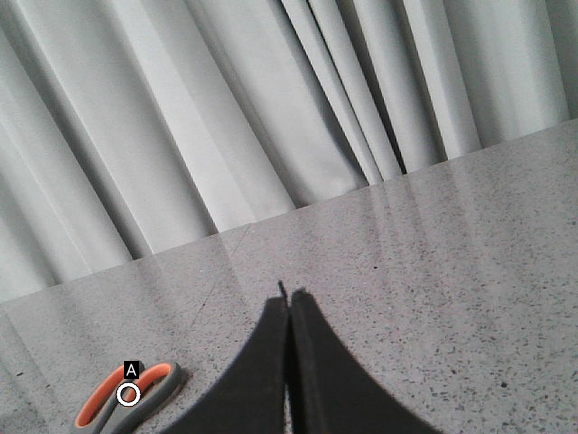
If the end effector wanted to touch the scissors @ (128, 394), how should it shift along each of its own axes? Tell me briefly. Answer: 119mm left, 174mm down and 163mm forward in the gripper frame.
